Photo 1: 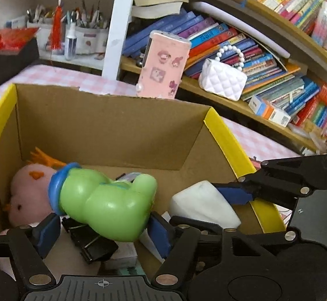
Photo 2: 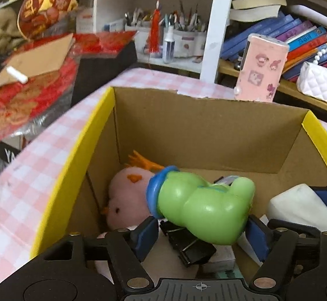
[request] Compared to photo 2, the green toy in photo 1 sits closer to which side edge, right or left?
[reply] left
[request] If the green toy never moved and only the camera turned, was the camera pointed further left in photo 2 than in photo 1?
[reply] yes
